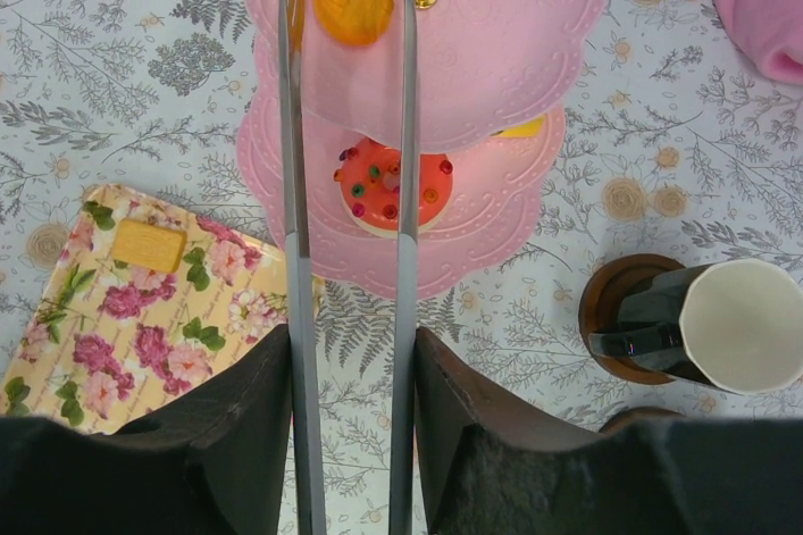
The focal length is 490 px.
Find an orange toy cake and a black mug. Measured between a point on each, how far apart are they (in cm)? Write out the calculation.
Orange toy cake: at (369, 173), depth ≈ 28.4 cm
Black mug: at (717, 328), depth ≈ 29.5 cm
Gap in the image plane ≈ 23.0 cm
Depth gap = 29.5 − 28.4 = 1.1 cm
Distance = √(gap in the image plane² + depth gap²) = √(23.0² + 1.1²) = 23.0 cm
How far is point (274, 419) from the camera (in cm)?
10.3
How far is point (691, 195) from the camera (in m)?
0.425
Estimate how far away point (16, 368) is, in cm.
39.3
